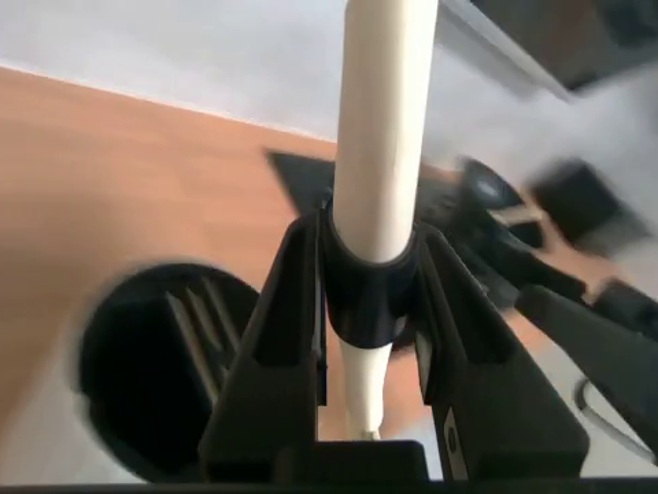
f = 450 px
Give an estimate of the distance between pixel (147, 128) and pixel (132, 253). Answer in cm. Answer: About 20.8 cm apart.
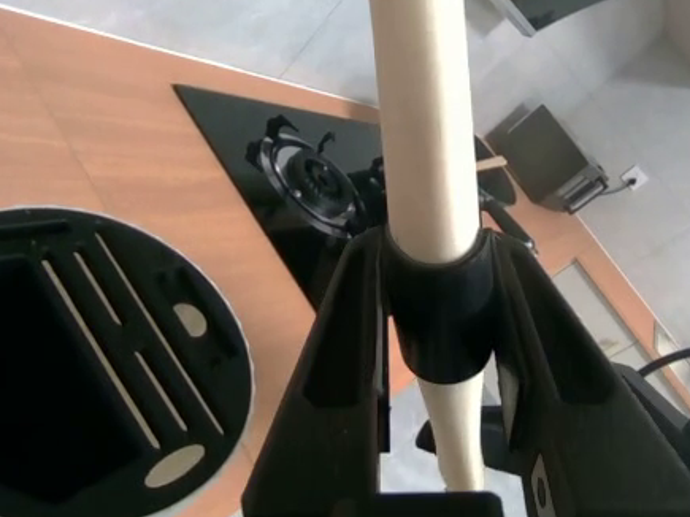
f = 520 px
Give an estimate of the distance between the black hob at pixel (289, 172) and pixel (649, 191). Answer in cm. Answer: About 158.6 cm apart.
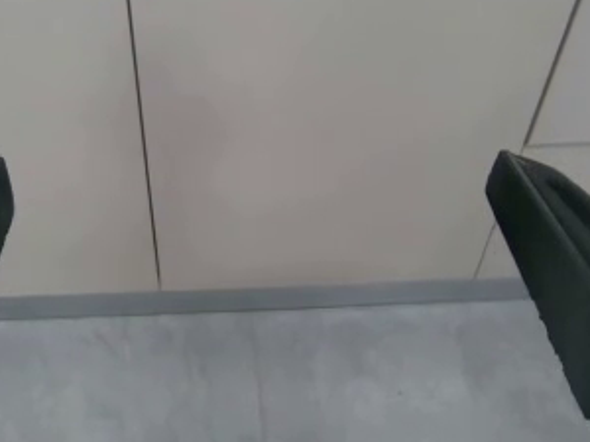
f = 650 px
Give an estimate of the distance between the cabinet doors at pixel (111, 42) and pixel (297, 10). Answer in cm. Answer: About 17.7 cm apart.
